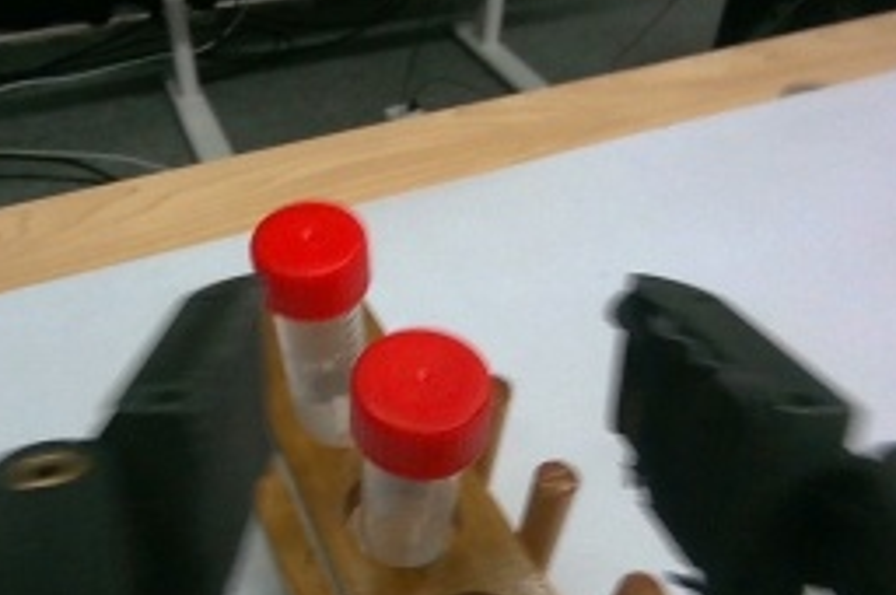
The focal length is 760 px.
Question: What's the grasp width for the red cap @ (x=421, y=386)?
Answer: Just about 1.9 centimetres.

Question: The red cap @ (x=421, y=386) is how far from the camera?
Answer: That's 11.0 centimetres.

